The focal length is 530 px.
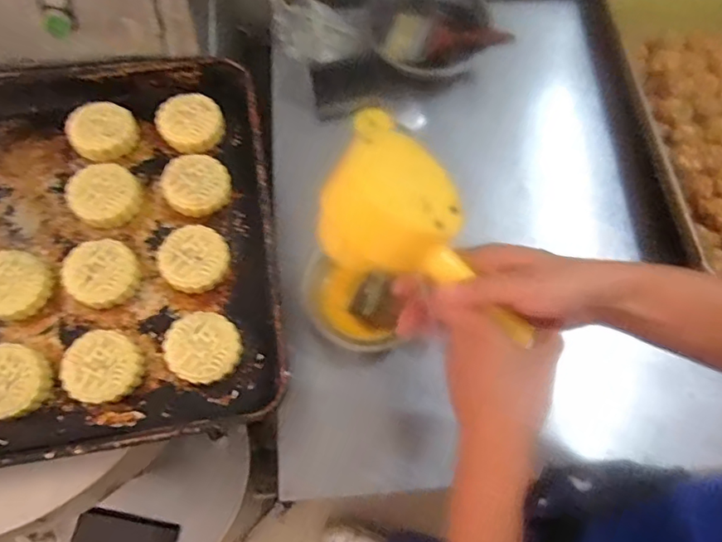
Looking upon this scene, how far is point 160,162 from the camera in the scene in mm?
584

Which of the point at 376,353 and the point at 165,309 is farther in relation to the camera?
the point at 376,353

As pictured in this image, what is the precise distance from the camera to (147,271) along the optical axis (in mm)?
527

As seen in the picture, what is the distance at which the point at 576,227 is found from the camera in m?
0.80

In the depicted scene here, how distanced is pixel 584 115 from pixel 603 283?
0.44 meters

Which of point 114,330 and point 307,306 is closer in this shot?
point 114,330

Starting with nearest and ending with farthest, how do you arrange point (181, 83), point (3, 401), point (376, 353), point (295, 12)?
1. point (3, 401)
2. point (181, 83)
3. point (376, 353)
4. point (295, 12)

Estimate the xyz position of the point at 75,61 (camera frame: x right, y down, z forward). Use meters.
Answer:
(-0.310, -0.227, 0.574)

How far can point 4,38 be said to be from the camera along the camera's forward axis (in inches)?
21.73

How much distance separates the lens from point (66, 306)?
51.7 centimetres

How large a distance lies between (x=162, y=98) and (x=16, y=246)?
8.90 inches

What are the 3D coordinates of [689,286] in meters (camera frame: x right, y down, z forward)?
(0.250, 0.012, 0.403)

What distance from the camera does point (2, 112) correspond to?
584 millimetres

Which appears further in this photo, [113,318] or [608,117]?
[608,117]

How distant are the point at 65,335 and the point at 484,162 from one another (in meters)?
0.61

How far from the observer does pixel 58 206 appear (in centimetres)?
55.5

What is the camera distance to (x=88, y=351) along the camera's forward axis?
18.87 inches

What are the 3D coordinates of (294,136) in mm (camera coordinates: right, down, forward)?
(-100, -202, 797)

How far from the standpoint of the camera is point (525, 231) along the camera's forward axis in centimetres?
80.5

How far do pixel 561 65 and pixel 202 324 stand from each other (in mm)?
615

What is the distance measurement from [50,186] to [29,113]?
94 mm

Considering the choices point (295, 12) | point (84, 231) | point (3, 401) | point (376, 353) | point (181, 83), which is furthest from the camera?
point (295, 12)

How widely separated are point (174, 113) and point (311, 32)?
34.5 cm
